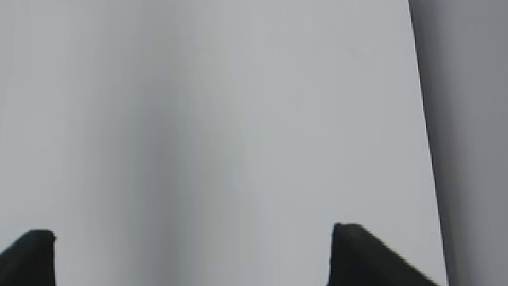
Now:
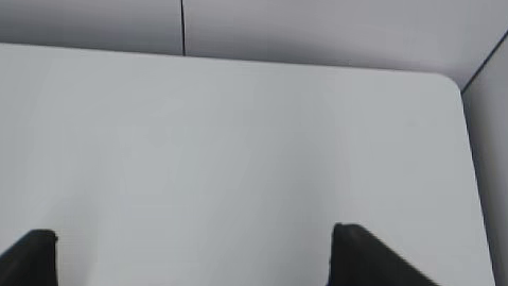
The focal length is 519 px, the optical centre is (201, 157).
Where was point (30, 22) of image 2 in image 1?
out of view
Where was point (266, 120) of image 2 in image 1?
[162, 61]
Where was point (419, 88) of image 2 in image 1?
[361, 3]
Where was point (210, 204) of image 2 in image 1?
[91, 198]
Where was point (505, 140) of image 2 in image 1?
[465, 77]
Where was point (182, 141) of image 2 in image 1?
[39, 102]
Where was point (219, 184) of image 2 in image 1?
[101, 166]
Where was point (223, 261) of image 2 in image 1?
[116, 281]
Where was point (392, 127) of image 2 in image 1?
[329, 61]
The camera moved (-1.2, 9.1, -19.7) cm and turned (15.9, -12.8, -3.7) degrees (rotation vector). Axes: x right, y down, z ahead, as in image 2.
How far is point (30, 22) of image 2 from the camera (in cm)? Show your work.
In image 1: out of view, so can't triangulate
Depth by eye ~ 73.6 cm
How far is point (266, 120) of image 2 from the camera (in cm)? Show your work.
In image 1: (162, 61)
Lens distortion: small
With the camera's turn undone = (162, 61) rotated by (-15.9, 12.8, 3.7) degrees = (281, 208)
Shift in y = 208 - 120 = 88 px
Pixels from centre = 208 - 157 = 51 px
Depth = (focal length * move down - pixels from centre * move ahead) / shift = (519 * 9.1 - 51 * (-19.7)) / 88 = (4722.9 - (-1004.7)) / 88 = 5727.6 / 88 = 65.1 cm
